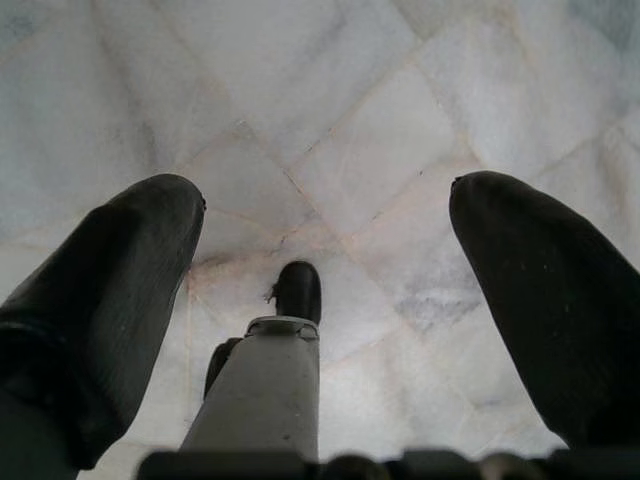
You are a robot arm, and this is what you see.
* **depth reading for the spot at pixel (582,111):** 63.7 centimetres
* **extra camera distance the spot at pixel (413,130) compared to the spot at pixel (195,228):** 53.8 centimetres
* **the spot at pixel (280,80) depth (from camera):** 63.4 centimetres
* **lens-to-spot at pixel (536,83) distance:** 63.5 centimetres
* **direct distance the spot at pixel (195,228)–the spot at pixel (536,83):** 69.3 centimetres
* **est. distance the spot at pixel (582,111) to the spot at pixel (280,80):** 47.8 centimetres
